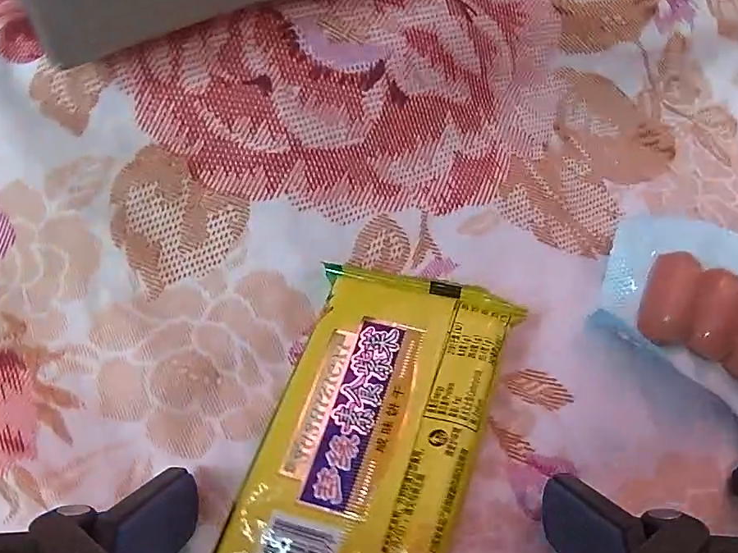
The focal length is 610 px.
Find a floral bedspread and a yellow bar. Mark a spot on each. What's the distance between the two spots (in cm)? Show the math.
Floral bedspread: pixel (34, 262), depth ≈ 15.9 cm
Yellow bar: pixel (364, 468), depth ≈ 14.5 cm
Difference in the image plane ≈ 11.0 cm
Depth difference = 15.9 - 14.5 = 1.4 cm
Total distance = √(difference in the image plane² + depth difference²) = √(11.0² + 1.4²) = 11.1 cm
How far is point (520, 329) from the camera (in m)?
0.17
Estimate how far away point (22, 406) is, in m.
0.15
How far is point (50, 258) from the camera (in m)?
0.16
